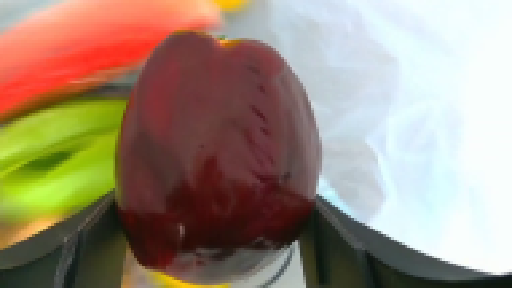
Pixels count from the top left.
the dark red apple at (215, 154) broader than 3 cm Yes.
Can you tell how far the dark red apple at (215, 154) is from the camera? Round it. The dark red apple at (215, 154) lies at roughly 10 cm from the camera.
